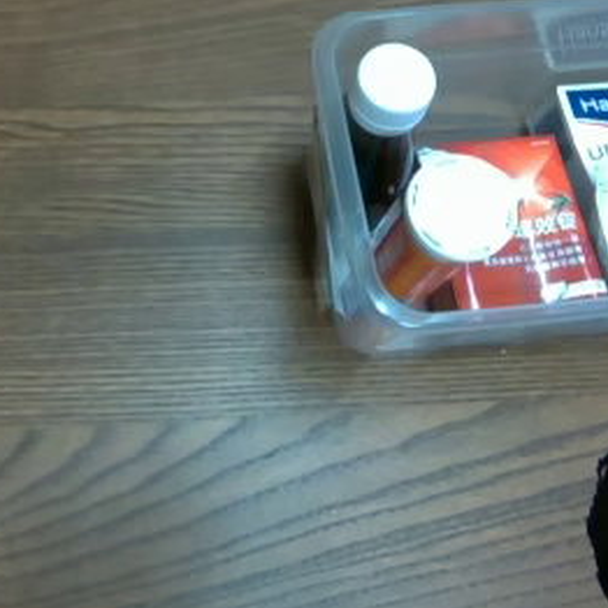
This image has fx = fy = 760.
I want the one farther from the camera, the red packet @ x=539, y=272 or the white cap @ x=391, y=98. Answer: The red packet.
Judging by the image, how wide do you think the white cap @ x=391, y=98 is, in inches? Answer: Roughly 1.1 in.
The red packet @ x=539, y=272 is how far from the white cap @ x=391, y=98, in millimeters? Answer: Roughly 121 mm.
